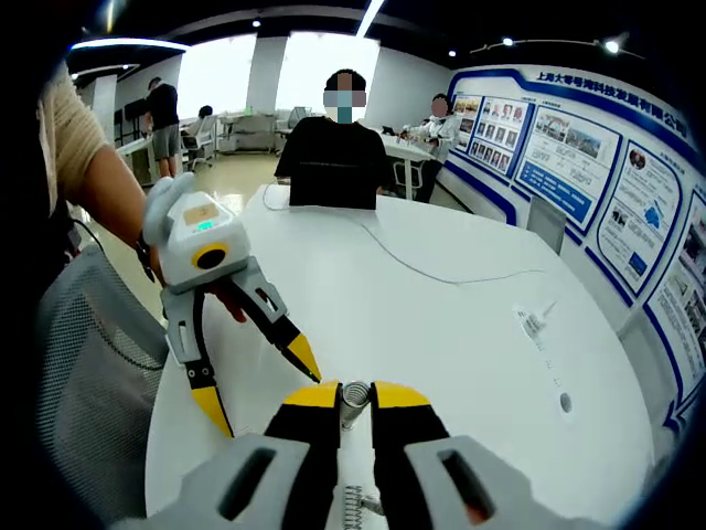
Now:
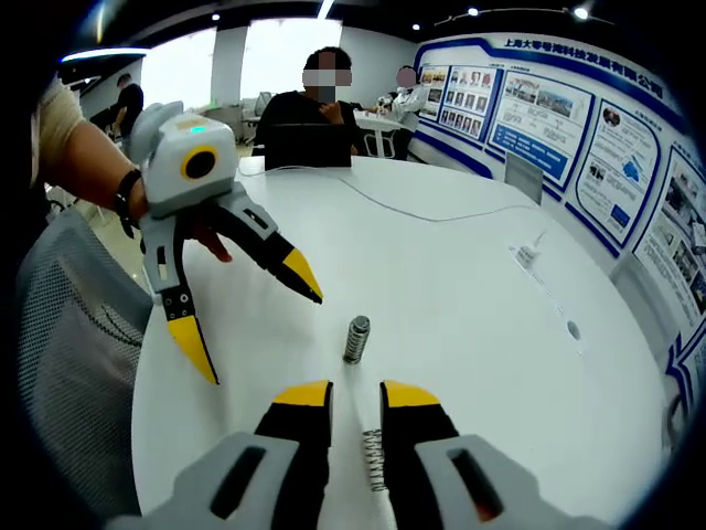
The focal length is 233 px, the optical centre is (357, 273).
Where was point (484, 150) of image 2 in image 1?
[511, 187]
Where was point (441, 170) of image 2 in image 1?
[464, 217]
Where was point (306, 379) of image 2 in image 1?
hidden
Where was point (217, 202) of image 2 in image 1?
[231, 278]
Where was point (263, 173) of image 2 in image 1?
[286, 209]
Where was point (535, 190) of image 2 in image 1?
[557, 233]
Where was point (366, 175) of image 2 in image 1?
[388, 220]
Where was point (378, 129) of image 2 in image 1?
[408, 158]
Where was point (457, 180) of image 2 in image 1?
[477, 230]
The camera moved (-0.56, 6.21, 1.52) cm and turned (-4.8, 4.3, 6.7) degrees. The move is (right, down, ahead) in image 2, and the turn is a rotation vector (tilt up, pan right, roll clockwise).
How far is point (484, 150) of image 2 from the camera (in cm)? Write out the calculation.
Match in image 1: (511, 187)
Lens distortion: too large to triangulate
Estimated depth ≈ 217.8 cm
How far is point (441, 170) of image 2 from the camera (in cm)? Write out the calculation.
Match in image 1: (464, 217)
Lens distortion: too large to triangulate
Estimated depth ≈ 72.5 cm
